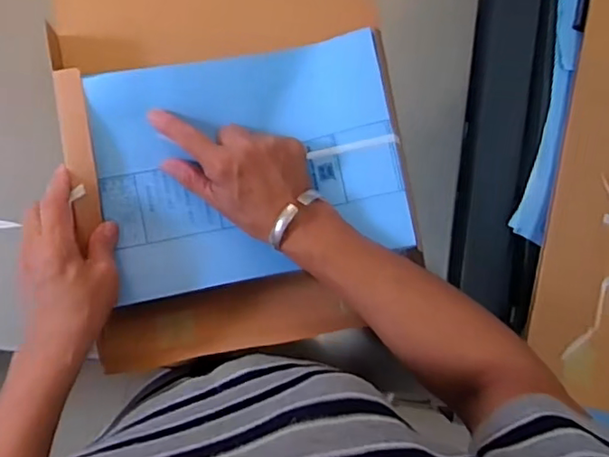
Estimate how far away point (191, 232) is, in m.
0.522
